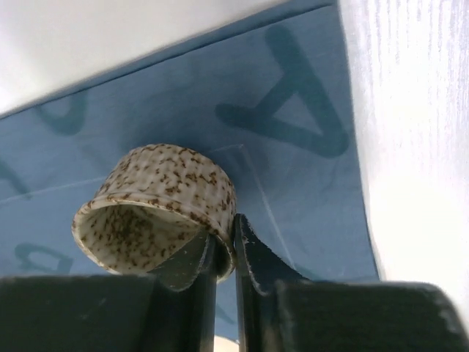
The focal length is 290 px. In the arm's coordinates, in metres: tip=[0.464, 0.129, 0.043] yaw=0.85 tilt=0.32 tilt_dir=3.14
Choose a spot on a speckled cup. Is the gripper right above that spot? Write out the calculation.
Speckled cup: at (165, 193)
Going straight down, the gripper lands at: (227, 217)
Error right in the picture ≈ -0.020 m
Error up in the picture ≈ 0.032 m
Picture right, in the arm's axes = (cos(yaw), sin(yaw)) = (cos(0.85), sin(0.85)) = (0.660, 0.751)
Picture up, in the arm's axes = (-sin(yaw), cos(yaw)) = (-0.751, 0.660)
Move = error right × picture right + error up × picture up = -0.020 × (0.660, 0.751) + 0.032 × (-0.751, 0.660) = (-0.037, 0.006) m
Goal = tip + move = (0.464, 0.129) + (-0.037, 0.006) = (0.427, 0.135) m
Distance to move = √((-0.037)² + 0.006²) = 0.037 m
Lined up (within 0.02 m)? 0.037 ≥ 0.02, so no
